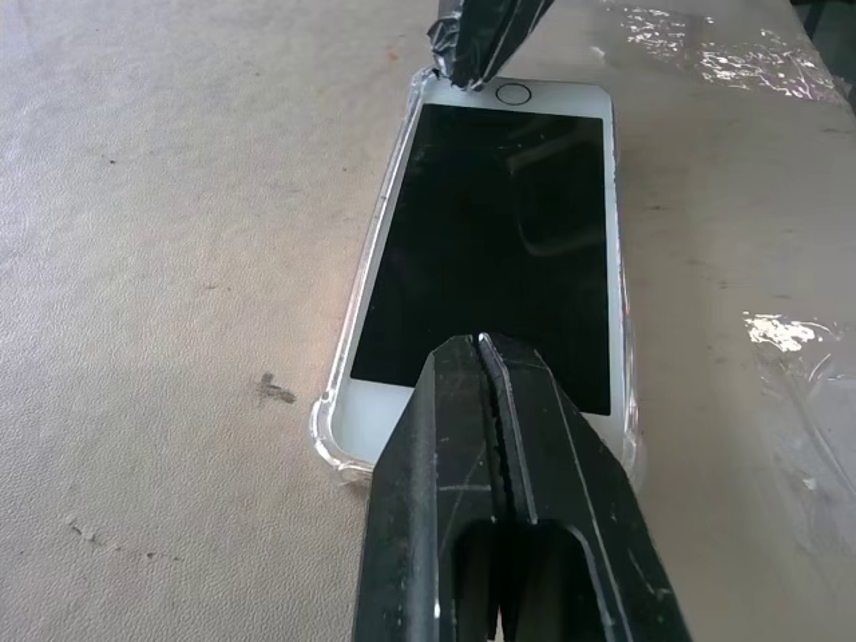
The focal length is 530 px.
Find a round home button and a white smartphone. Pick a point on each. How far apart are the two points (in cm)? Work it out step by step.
Round home button: pixel (512, 92), depth ~ 15.6 cm
White smartphone: pixel (495, 230), depth ~ 13.1 cm
Offset in the image plane ~ 4.6 cm
Depth offset = 15.6 - 13.1 = 2.5 cm
Total distance = sqrt(offset in the image plane**2 + depth offset**2) = sqrt(4.6**2 + 2.5**2) = 5.2 cm
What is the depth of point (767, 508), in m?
0.109
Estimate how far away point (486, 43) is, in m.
0.142
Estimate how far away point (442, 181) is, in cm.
13.9
